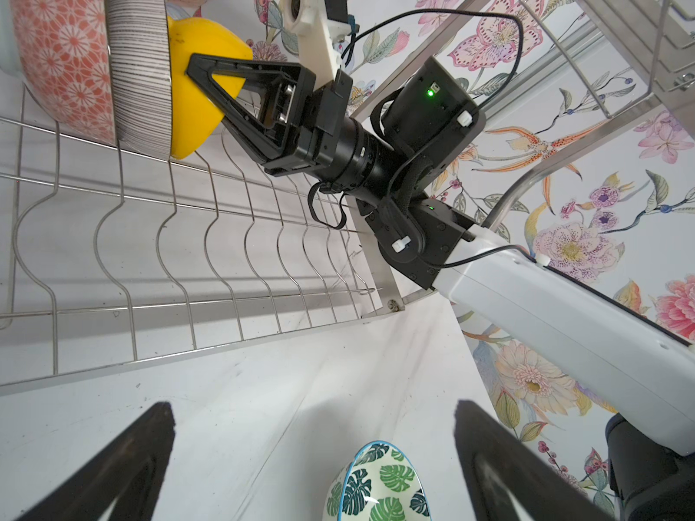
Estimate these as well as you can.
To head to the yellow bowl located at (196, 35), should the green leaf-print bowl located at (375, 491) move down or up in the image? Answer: Up.
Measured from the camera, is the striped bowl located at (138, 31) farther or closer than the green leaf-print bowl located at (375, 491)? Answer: Closer.
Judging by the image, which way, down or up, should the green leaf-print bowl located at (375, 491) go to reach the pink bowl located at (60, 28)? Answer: Up.
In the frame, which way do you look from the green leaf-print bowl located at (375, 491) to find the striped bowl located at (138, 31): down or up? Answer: Up.
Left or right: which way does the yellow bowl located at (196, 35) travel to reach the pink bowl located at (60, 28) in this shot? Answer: Left.
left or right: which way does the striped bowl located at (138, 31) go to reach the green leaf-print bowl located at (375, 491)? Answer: Right.
